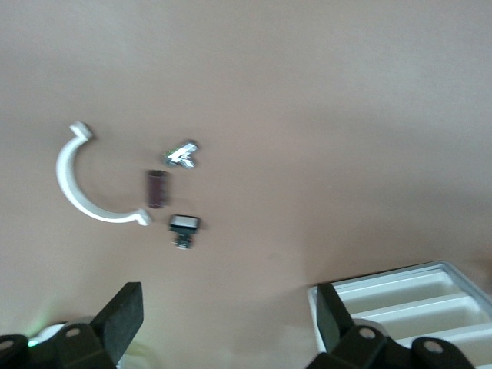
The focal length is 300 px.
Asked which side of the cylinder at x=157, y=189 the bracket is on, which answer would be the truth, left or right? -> Left.
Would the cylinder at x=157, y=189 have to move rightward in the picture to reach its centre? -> Yes.
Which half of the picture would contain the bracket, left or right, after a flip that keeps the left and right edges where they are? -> Left.
